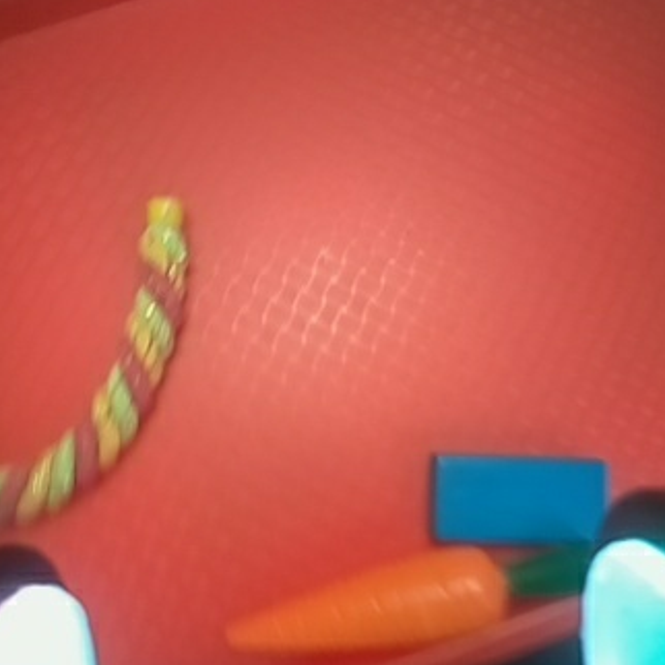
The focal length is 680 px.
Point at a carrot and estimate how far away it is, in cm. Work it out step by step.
Pixel: (442, 593)
Edge pixels: (241, 648), (504, 577)
Apparent span = √((504 − 241)² + (648 − 577)²) = 272 px
Real span ≈ 9.4 cm
Depth = focal length × real span / apparent span = 680 × 9.4 / 272 = 23.5 cm
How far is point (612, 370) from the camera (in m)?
0.258
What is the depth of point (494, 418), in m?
0.253
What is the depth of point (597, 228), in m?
0.267
